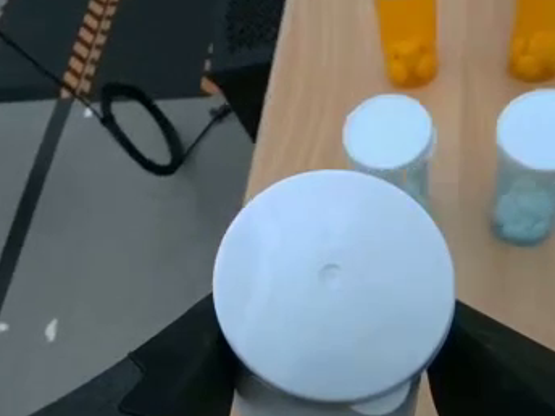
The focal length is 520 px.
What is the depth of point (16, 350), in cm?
140.8
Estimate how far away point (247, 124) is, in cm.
95.8
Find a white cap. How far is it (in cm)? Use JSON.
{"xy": [244, 360], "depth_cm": 7.9}
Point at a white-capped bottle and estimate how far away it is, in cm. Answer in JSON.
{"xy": [333, 286], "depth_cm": 8.1}
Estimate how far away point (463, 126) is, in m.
0.212
